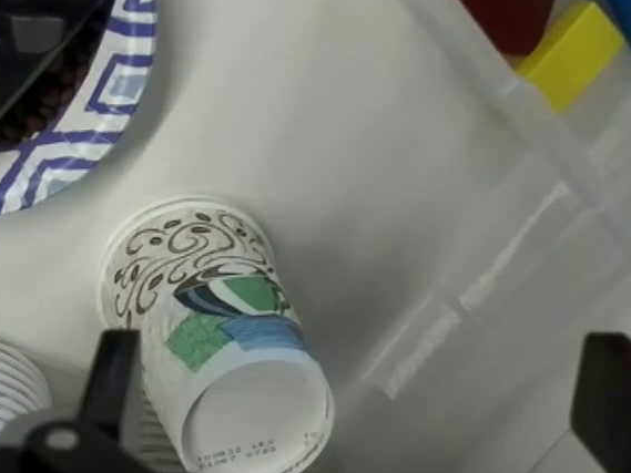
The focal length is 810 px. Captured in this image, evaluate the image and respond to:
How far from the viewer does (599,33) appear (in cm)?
40.2

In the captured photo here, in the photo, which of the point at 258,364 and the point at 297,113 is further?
the point at 297,113

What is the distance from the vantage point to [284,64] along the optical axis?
36.8cm

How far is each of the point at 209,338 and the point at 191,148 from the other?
10.9 centimetres

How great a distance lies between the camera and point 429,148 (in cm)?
41.5

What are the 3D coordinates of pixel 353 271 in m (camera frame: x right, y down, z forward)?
(0.019, 0.019, 0.430)

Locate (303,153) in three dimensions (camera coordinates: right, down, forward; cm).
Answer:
(-0.7, -3.9, 39.0)

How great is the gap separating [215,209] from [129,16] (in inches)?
4.05

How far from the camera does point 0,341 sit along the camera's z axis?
0.371 m

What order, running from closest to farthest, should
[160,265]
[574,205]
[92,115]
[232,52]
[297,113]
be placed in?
1. [92,115]
2. [160,265]
3. [232,52]
4. [297,113]
5. [574,205]

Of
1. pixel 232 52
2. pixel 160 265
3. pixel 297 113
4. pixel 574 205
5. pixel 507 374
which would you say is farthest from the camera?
pixel 507 374

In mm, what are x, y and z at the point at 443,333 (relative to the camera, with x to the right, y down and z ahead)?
(70, 55, 471)

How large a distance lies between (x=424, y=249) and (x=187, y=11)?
18.0 centimetres

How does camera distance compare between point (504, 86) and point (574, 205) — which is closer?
point (504, 86)

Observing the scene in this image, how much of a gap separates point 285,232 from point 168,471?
0.128 m

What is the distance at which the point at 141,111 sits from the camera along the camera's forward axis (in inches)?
13.83

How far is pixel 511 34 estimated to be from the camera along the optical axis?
15.27 inches

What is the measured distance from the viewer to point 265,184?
390 millimetres

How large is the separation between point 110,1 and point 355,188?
15.7cm

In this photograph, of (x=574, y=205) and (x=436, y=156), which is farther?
(x=574, y=205)

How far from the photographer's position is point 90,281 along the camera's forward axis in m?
0.375

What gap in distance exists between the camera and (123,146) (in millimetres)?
355

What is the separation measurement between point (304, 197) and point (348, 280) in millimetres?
57
